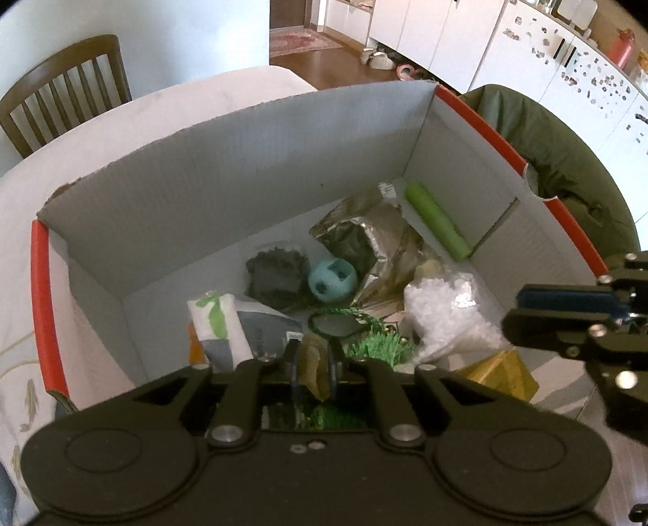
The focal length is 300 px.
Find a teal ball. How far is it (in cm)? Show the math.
Position in the image: (333, 280)
Edge pixels: (308, 286), (356, 273)
Size in pixels = √((356 - 308)² + (286 - 273)²) = 50 px
Real size ≈ 3.1 cm
Depth = focal length × real size / size in pixels = 300 × 3.1 / 50 = 18.6 cm
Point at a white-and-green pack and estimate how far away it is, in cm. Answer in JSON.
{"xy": [217, 320], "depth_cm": 13.9}
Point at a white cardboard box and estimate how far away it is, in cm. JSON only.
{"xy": [227, 194], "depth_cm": 18.2}
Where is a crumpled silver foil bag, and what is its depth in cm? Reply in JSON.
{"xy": [365, 235], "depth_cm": 18.5}
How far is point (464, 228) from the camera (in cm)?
23.0
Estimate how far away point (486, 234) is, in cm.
21.1
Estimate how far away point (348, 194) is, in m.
0.25
